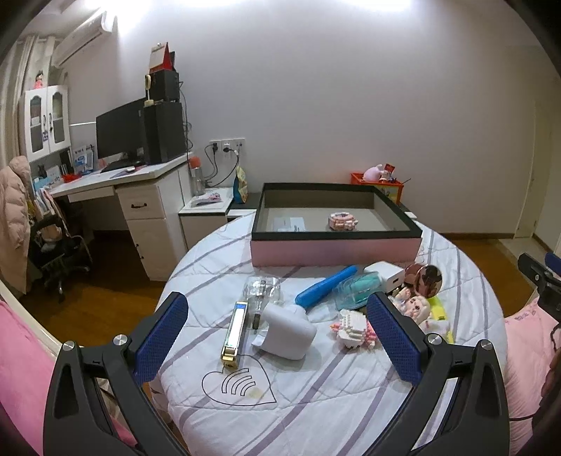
Distance of the round table at column 351, row 393 from the lens?
[A] 15.0 centimeters [B] 8.4 centimeters [C] 2.7 centimeters [D] 4.8 centimeters
A
What's the distance from my viewpoint to the block donut at column 342, row 220?
[A] 38.9 centimeters [B] 289.8 centimeters [C] 148.4 centimeters [D] 76.0 centimeters
A
In this picture, how far from the camera is the white case at column 289, row 330?
[A] 4.9 centimeters [B] 18.0 centimeters [C] 34.7 centimeters [D] 9.4 centimeters
B
Tell me whether the point at column 146, row 216 is closer to the camera than the point at column 379, row 141.
[A] Yes [B] No
A
Find the distance between the point at column 350, row 311 and the camera.
[A] 34.4 centimeters [B] 21.9 centimeters [C] 85.3 centimeters [D] 54.2 centimeters
B
